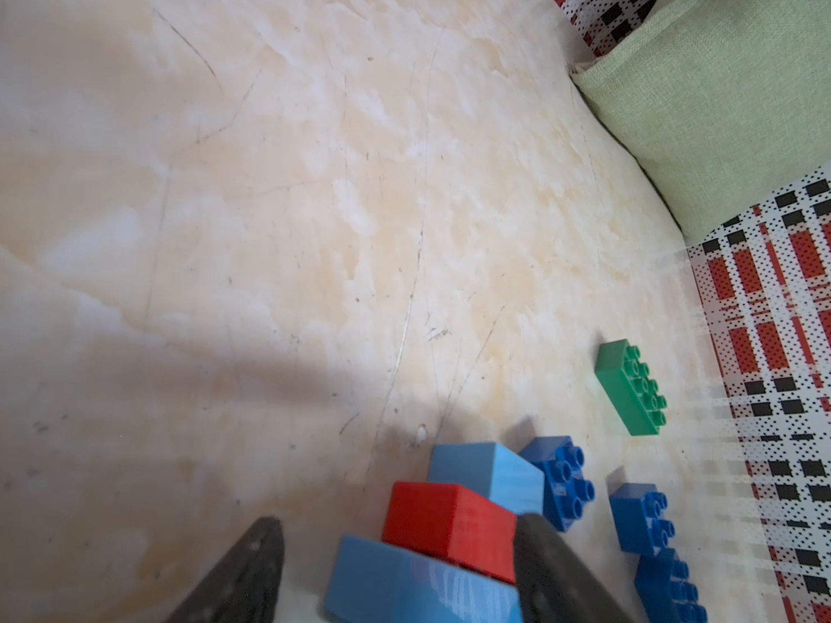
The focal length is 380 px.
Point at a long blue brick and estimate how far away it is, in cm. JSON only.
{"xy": [483, 467], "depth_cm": 13.6}
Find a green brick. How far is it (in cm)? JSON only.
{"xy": [622, 373], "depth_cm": 26.6}
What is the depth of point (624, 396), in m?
0.275
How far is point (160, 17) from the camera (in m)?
0.125
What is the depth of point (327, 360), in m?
0.135
